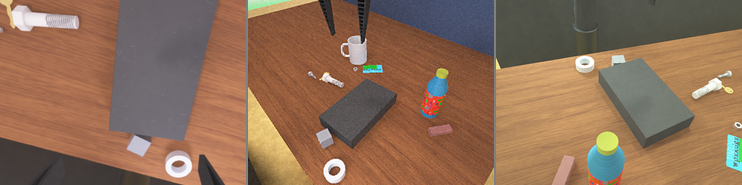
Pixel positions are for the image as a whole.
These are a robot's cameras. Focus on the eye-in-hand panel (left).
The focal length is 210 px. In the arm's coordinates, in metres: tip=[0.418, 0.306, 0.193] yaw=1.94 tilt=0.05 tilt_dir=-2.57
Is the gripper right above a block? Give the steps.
Block: pixel (139, 144)
Where the gripper would land: (146, 75)
Error right in the picture ≈ -0.017 m
Error up in the picture ≈ -0.131 m
Picture right, in the arm's axes = (cos(yaw), sin(yaw)) = (cos(1.94), sin(1.94)) = (-0.361, 0.933)
Picture up, in the arm's axes = (-sin(yaw), cos(yaw)) = (-0.933, -0.361)
Move = error right × picture right + error up × picture up = -0.017 × (-0.361, 0.933) + (-0.131) × (-0.933, -0.361) = (0.128, 0.031) m
Target = tip + move = (0.418, 0.306) + (0.128, 0.031) = (0.546, 0.337) m
Distance to move = √(0.128² + 0.031²) = 0.132 m
Lined up (within 0.02 m)? 0.132 ≥ 0.02, so no
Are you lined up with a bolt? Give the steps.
Bolt: pixel (32, 19)
Where the gripper would land: (146, 75)
Error right in the picture ≈ -0.171 m
Error up in the picture ≈ 0.085 m
Picture right, in the arm's axes = (cos(yaw), sin(yaw)) = (cos(1.94), sin(1.94)) = (-0.361, 0.933)
Picture up, in the arm's axes = (-sin(yaw), cos(yaw)) = (-0.933, -0.361)
Move = error right × picture right + error up × picture up = -0.171 × (-0.361, 0.933) + 0.085 × (-0.933, -0.361) = (-0.018, -0.190) m
Target = tip + move = (0.418, 0.306) + (-0.018, -0.190) = (0.400, 0.116) m
Distance to move = √((-0.018)² + (-0.190)²) = 0.191 m
Lined up (within 0.02 m)? 0.191 ≥ 0.02, so no
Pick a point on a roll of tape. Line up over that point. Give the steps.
Roll of tape: pixel (180, 169)
Where the gripper would land: (146, 75)
Error right in the picture ≈ 0.064 m
Error up in the picture ≈ -0.209 m
Picture right, in the arm's axes = (cos(yaw), sin(yaw)) = (cos(1.94), sin(1.94)) = (-0.361, 0.933)
Picture up, in the arm's axes = (-sin(yaw), cos(yaw)) = (-0.933, -0.361)
Move = error right × picture right + error up × picture up = 0.064 × (-0.361, 0.933) + (-0.209) × (-0.933, -0.361) = (0.172, 0.135) m
Target = tip + move = (0.418, 0.306) + (0.172, 0.135) = (0.590, 0.441) m
Distance to move = √(0.172² + 0.135²) = 0.219 m
Lined up to begin with (within 0.02 m)? 0.219 ≥ 0.02, so no
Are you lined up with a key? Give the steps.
Key: pixel (8, 4)
Where the gripper would land: (146, 75)
Error right in the picture ≈ -0.216 m
Error up in the picture ≈ 0.108 m
Picture right, in the arm's axes = (cos(yaw), sin(yaw)) = (cos(1.94), sin(1.94)) = (-0.361, 0.933)
Picture up, in the arm's axes = (-sin(yaw), cos(yaw)) = (-0.933, -0.361)
Move = error right × picture right + error up × picture up = -0.216 × (-0.361, 0.933) + 0.108 × (-0.933, -0.361) = (-0.023, -0.241) m
Target = tip + move = (0.418, 0.306) + (-0.023, -0.241) = (0.395, 0.065) m
Distance to move = √((-0.023)² + (-0.241)²) = 0.242 m
Lined up (within 0.02 m)? 0.242 ≥ 0.02, so no
